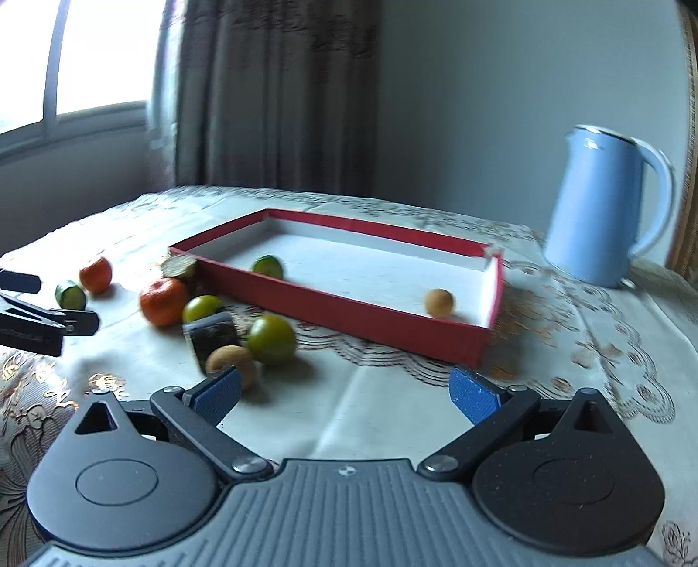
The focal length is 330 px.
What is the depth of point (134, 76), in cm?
72.8
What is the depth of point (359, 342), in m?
0.245
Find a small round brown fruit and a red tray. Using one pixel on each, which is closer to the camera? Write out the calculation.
Small round brown fruit: pixel (439, 304), depth ≈ 26.3 cm
Red tray: pixel (343, 264), depth ≈ 36.2 cm
Compare the depths: 26.3 < 36.2
Closer: small round brown fruit
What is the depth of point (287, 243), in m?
0.413
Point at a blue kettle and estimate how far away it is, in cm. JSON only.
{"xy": [592, 240], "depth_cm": 36.3}
